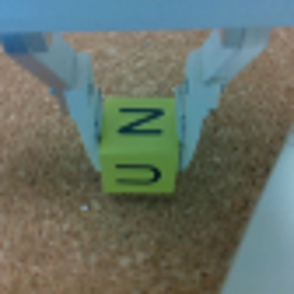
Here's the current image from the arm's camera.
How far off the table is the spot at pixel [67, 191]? 0.0 centimeters
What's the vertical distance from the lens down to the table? 18.4 centimeters
